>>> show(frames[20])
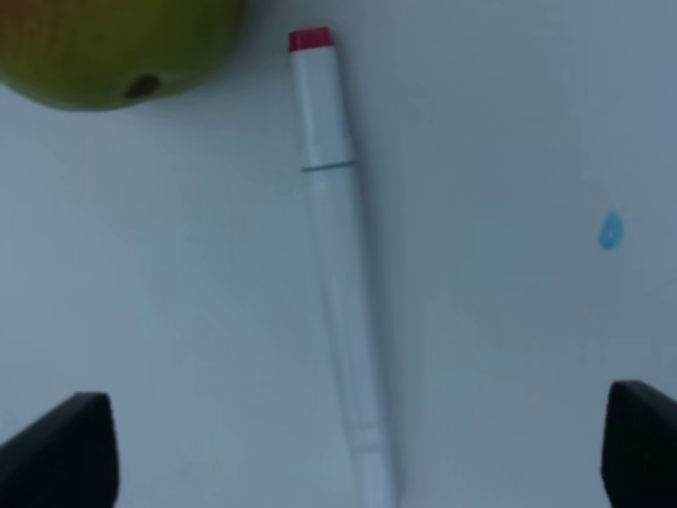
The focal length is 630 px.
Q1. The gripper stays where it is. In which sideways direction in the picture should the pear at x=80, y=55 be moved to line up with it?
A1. right

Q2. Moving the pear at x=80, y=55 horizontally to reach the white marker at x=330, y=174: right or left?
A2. right

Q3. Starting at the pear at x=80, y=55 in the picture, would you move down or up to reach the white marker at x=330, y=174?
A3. down

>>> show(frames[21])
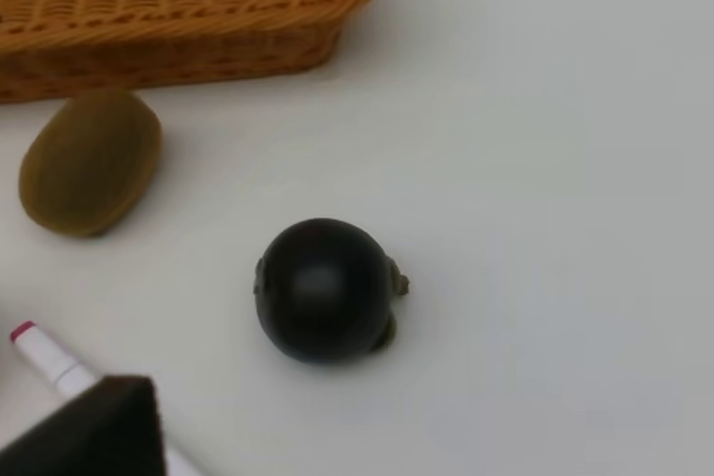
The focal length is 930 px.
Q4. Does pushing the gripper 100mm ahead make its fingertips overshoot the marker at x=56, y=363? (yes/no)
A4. no

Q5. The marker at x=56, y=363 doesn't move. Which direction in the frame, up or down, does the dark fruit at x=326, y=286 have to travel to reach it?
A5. down

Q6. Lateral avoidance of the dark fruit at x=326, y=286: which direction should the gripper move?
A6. right

